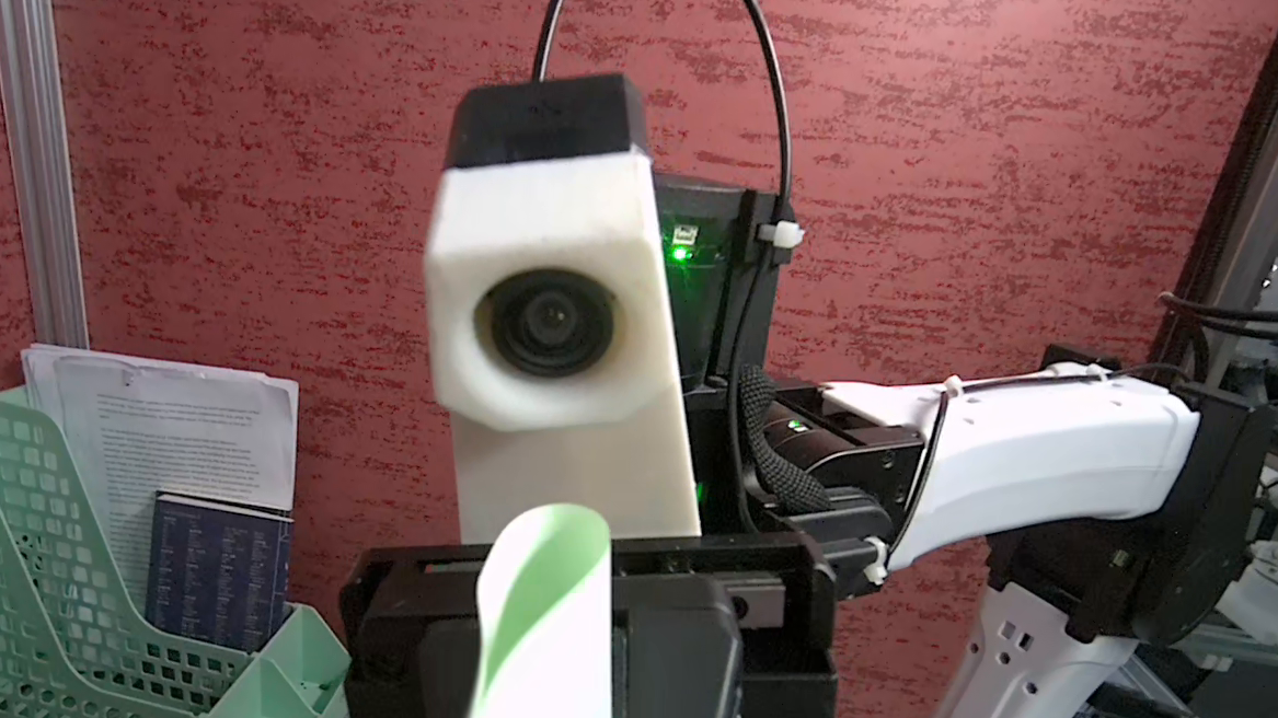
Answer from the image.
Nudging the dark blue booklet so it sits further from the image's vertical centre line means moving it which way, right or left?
left
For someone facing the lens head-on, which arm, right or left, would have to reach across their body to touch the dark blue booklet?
left
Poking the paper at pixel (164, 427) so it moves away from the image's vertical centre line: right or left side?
right
